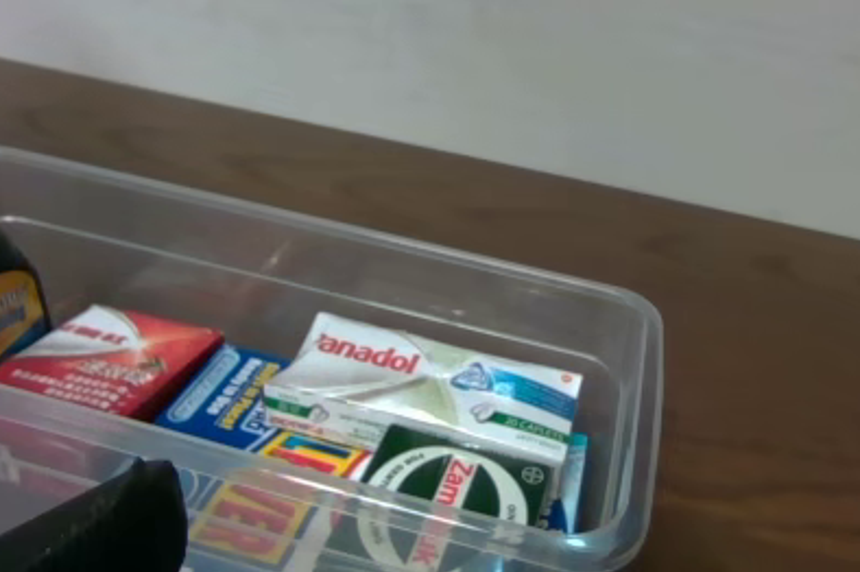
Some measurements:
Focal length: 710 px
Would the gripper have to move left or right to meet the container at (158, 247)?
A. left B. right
A.
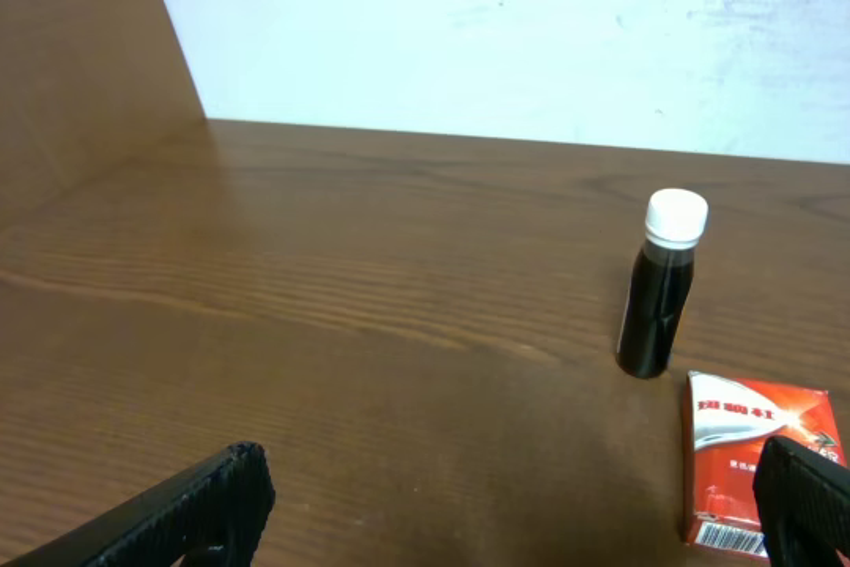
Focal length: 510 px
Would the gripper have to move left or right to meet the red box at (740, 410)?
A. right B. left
A.
